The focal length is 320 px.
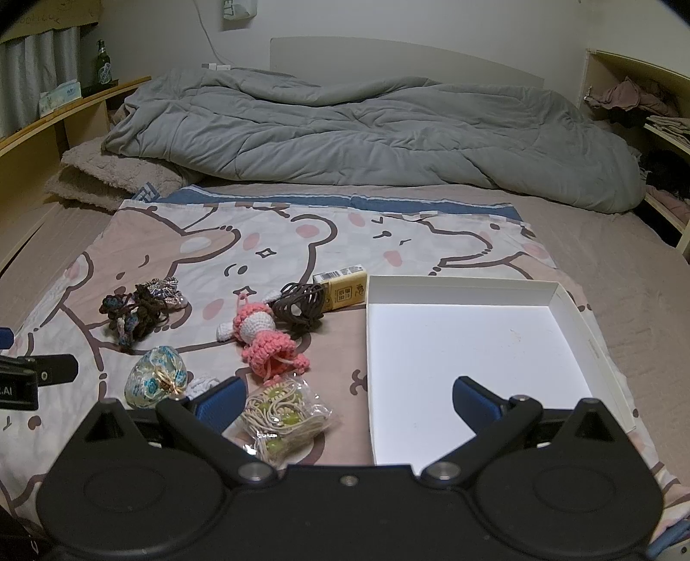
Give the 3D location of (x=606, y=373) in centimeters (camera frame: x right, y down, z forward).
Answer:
(33.4, 9.6, 31.7)

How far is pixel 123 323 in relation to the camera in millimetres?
362

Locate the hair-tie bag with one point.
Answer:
(285, 417)

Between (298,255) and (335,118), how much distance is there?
1.969 ft

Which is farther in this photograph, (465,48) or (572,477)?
(465,48)

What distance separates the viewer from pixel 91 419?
6.3cm

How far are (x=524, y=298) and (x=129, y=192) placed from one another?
0.912 metres

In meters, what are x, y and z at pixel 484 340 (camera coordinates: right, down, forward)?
(0.182, 0.054, 0.415)

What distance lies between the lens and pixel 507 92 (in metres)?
0.896

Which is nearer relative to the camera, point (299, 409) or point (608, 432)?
point (608, 432)

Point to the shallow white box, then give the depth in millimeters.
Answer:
(574,319), 399 millimeters

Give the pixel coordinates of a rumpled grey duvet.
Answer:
[367,134]

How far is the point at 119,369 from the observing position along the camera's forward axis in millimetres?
349

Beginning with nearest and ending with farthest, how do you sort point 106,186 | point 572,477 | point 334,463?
1. point 572,477
2. point 334,463
3. point 106,186

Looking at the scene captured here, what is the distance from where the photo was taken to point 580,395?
341 mm

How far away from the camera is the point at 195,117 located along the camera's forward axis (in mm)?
710

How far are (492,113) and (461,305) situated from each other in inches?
34.02

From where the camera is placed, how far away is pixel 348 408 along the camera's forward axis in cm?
34.3

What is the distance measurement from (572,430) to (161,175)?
3.023 feet

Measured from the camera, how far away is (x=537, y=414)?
0.247 feet
